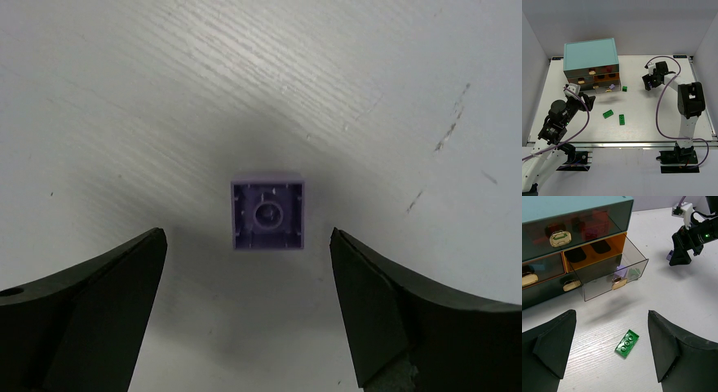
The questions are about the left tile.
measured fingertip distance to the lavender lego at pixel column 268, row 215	1.6 centimetres
